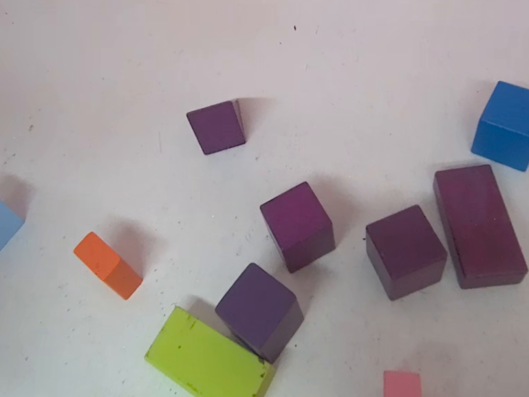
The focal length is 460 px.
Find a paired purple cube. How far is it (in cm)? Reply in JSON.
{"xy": [406, 252], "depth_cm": 22.5}
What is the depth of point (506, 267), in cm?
22.4
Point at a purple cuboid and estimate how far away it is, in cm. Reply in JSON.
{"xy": [478, 228], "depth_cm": 23.7}
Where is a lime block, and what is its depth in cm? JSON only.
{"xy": [210, 365], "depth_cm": 23.1}
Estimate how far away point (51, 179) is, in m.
0.343
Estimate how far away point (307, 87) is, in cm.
33.7
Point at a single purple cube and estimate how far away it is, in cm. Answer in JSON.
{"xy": [296, 228], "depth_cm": 24.6}
